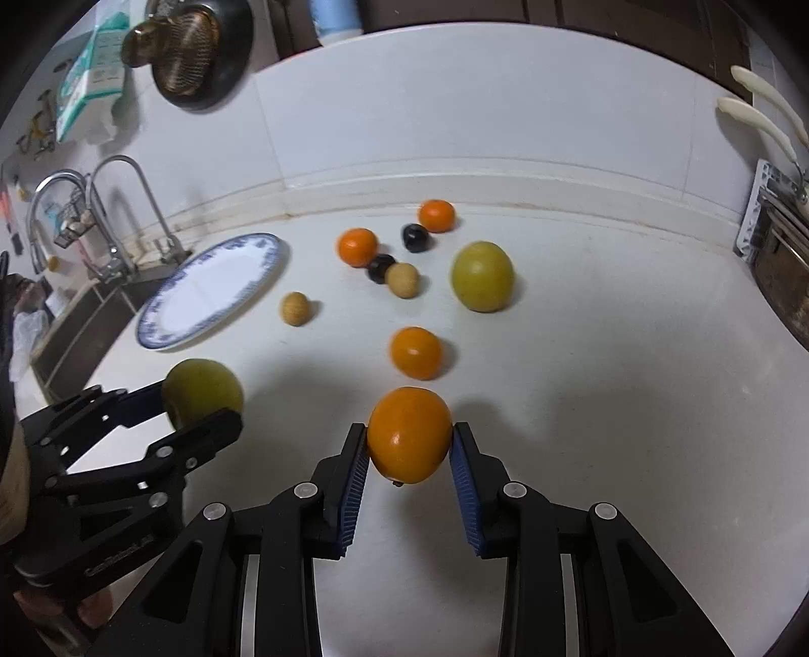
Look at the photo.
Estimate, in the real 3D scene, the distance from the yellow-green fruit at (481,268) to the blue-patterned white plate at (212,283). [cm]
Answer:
It's about 32.0cm.
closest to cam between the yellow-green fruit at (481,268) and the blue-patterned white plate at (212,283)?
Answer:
The yellow-green fruit, I think.
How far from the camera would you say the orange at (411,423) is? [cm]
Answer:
Somewhere near 10.2cm.
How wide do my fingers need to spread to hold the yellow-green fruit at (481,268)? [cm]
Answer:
Best guess: 4.5cm.
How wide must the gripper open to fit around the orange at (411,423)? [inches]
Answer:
About 1.1in.
